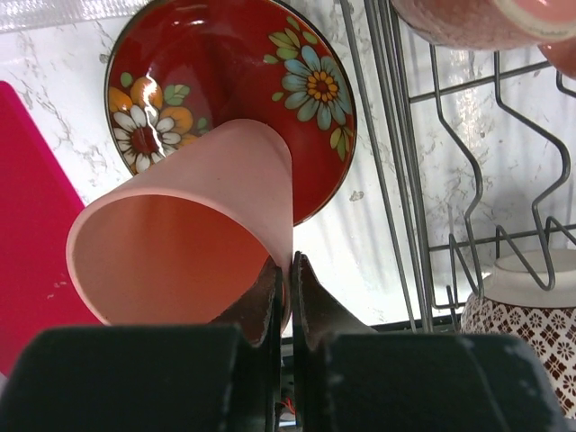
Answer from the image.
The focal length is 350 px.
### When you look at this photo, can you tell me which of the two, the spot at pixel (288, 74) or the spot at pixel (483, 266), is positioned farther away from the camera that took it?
the spot at pixel (483, 266)

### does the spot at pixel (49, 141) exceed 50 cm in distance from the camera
no

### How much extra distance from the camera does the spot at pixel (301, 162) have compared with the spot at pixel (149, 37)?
4.0 cm

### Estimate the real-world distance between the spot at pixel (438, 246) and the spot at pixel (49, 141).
30.5 cm

